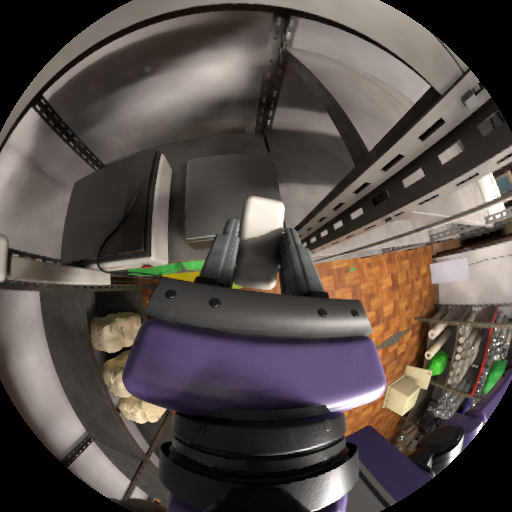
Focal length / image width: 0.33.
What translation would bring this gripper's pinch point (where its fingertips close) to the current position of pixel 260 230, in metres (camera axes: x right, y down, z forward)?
(0.000, -0.005, -0.006)

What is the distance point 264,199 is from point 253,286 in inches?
3.11

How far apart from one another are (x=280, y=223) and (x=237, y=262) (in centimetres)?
5.2

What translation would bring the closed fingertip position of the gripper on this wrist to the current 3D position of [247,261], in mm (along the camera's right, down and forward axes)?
(-11, 22, -12)

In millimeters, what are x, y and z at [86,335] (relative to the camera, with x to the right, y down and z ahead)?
(-681, 319, 389)

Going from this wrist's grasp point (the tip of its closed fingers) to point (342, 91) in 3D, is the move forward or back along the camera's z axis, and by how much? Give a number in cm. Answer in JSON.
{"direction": "forward", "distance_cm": 2.0}

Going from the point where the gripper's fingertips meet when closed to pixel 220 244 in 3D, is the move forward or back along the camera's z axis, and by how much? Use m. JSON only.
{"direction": "back", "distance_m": 0.045}

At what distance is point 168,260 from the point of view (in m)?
0.473

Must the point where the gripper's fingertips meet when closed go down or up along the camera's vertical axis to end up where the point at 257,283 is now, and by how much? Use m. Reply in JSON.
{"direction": "down", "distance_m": 0.040}

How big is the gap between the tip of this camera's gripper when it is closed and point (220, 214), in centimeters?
26.3

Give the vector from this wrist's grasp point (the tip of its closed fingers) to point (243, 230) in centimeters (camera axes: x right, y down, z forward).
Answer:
(-1.4, -0.5, -0.7)

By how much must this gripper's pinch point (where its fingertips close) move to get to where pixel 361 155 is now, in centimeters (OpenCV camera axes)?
(12.9, -10.9, 0.8)

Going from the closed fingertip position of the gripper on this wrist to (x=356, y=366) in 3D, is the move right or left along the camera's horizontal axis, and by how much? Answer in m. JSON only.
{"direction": "right", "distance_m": 0.032}

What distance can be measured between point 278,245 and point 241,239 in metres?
0.032

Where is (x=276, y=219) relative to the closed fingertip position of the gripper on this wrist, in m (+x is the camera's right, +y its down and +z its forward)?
(0.015, -0.015, -0.003)

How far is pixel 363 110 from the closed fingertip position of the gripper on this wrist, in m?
0.280

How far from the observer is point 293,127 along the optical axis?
0.670 m

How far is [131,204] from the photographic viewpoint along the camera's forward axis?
0.330 metres

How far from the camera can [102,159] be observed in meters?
0.558

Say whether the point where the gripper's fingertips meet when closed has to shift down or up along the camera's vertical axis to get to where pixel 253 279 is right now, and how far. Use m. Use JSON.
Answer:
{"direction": "down", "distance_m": 0.036}
